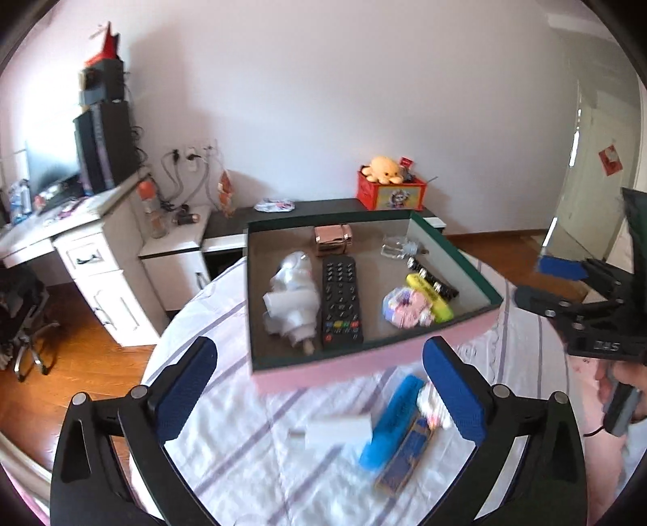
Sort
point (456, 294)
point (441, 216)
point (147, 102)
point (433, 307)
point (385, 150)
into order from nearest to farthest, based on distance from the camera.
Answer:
point (433, 307), point (456, 294), point (147, 102), point (385, 150), point (441, 216)

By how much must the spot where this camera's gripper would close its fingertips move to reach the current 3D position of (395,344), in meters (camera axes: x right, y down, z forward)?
(0.067, 0.033, 0.072)

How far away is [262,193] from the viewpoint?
1.23 meters

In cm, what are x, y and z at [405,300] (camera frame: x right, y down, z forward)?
(10.1, 3.9, 27.4)

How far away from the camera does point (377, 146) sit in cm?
121.2

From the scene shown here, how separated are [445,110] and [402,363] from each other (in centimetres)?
152.3

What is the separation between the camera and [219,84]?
0.85 meters

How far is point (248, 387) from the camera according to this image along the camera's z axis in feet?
0.70

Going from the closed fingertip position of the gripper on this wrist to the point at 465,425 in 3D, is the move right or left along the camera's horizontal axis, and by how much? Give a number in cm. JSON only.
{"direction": "right", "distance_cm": 5.0}

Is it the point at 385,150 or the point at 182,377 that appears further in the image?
the point at 385,150

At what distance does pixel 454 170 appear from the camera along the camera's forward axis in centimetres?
139.1

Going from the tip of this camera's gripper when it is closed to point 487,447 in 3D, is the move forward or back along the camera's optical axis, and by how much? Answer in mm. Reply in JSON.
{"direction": "back", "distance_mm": 91}

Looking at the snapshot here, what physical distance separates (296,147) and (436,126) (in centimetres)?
85.1

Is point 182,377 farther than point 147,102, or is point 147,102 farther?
point 147,102

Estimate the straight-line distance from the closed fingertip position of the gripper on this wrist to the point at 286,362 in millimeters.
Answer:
70

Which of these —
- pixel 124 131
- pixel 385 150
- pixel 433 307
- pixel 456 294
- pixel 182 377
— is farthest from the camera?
pixel 385 150

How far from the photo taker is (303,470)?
15.1 cm

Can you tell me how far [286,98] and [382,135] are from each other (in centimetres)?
54.2

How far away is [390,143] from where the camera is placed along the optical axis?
1.21m

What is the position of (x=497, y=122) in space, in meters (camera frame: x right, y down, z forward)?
(1.280, -1.028, 1.208)

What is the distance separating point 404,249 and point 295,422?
0.29 m

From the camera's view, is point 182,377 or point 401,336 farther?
point 401,336

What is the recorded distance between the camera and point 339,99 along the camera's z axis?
102.3cm

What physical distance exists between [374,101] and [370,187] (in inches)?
18.63

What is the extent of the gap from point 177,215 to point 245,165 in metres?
0.41

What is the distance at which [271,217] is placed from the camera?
3.765 feet

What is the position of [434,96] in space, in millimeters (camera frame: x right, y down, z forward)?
(671, -976, 1066)
